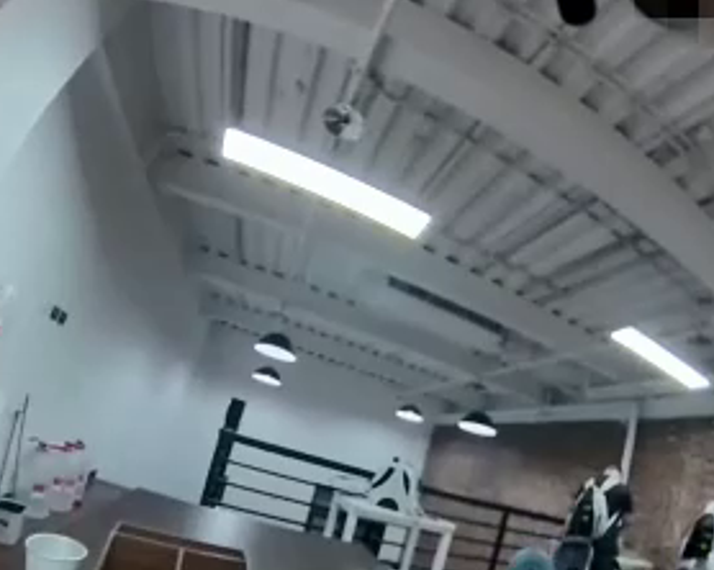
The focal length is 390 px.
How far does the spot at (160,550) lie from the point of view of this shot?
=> Somewhere near 40.6cm.
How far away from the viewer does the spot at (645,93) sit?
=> It's roughly 174.0cm from the lens.
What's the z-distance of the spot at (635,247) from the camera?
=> Depth: 268.8cm.
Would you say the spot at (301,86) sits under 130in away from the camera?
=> Yes
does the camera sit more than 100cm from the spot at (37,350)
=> Yes
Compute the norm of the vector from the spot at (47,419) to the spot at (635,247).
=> I'd say 464.2cm.
